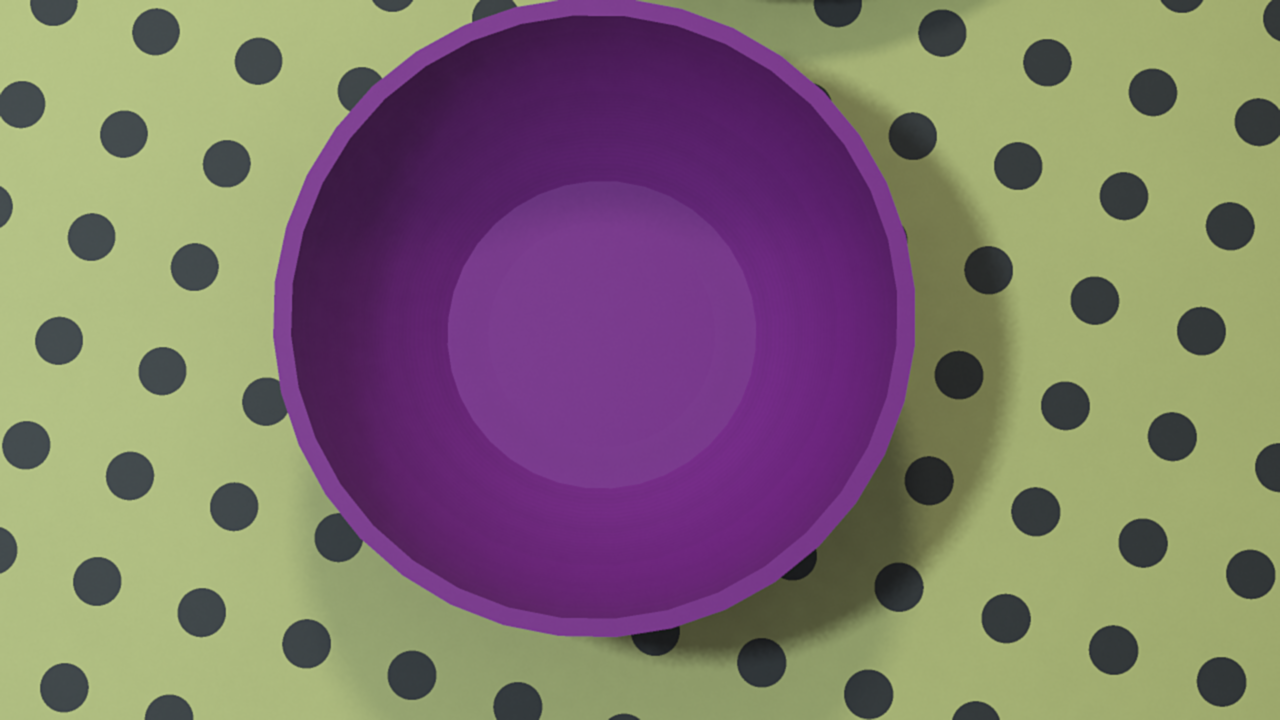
Estimate, in the real 3D scene, the distance from the bowl at pixel (594, 317) to the spot at pixel (729, 502). (in centimeters)
Answer: 4.2 centimeters.
how far away is the bowl at pixel (594, 317) from the camera in this shot
(in centimeters)
Answer: 41.7 centimeters.
Any idea how far the spot at pixel (1137, 232) is from the spot at pixel (594, 340)? (in centimeters)
Answer: 10.1 centimeters.
Does the spot at pixel (838, 506) sit beyond the 70 centimeters mark from the camera?
Answer: No.
What distance is there between the spot at pixel (819, 505) and the spot at pixel (838, 506)? (in centimeters)
Answer: 0.5 centimeters.
